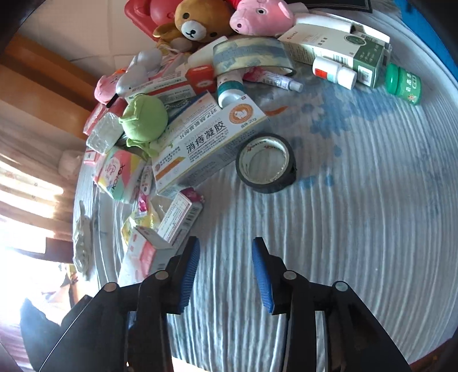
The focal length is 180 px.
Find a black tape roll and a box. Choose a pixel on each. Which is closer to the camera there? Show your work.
Black tape roll: pixel (285, 176), depth ≈ 14.0 cm
Box: pixel (204, 147), depth ≈ 17.4 cm
Compare the depths: 14.0 < 17.4
Answer: black tape roll
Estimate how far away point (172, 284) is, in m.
0.075
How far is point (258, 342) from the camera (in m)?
0.126
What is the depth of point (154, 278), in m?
0.075
